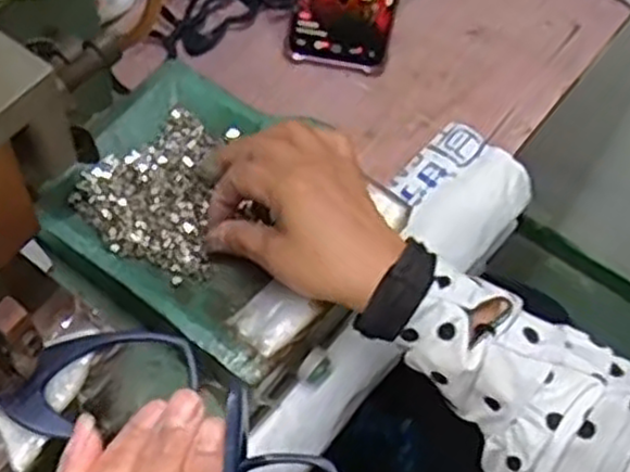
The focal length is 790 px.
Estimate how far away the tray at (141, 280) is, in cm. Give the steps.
Opposite edges: (41, 201), (273, 364)
True span ≈ 17.1 cm
Span in the image = √((273 - 41)² + (364 - 201)²) = 284 px
Distance = focal length × true span / span in the image = 790 × 17.1 / 284 = 47.6 cm
